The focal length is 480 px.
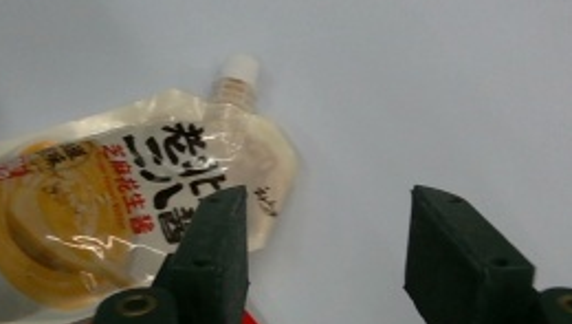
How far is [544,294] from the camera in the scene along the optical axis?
0.225 ft

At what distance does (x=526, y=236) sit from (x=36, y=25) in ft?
0.856

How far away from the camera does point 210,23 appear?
25.7 cm

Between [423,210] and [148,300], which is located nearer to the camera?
[148,300]

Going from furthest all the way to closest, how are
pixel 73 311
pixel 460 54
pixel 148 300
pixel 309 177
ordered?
pixel 460 54
pixel 309 177
pixel 73 311
pixel 148 300

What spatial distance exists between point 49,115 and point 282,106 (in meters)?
0.108

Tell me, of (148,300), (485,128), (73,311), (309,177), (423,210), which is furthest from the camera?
(485,128)

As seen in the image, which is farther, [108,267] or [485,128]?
[485,128]

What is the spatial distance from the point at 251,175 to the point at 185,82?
0.064 metres

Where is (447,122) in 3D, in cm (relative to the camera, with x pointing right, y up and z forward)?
(8.6, 2.1, 25.4)

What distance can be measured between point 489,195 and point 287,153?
0.347 ft

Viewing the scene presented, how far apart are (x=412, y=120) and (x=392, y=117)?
0.036 ft

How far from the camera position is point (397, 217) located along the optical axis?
0.731 ft

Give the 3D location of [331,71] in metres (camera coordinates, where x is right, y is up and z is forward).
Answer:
(0.024, 0.047, 0.256)

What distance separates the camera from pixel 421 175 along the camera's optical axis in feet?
0.774

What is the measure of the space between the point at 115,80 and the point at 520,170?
20.9 cm

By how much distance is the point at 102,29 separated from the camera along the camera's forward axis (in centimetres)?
24.4

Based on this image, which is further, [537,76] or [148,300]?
[537,76]

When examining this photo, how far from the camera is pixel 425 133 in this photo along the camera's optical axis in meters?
0.248

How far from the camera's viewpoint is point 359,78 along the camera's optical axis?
258 mm

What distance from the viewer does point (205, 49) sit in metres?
0.249

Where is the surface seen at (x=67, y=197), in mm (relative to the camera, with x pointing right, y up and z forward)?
(-82, -13, 178)

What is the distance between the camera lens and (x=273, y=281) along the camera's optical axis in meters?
0.199
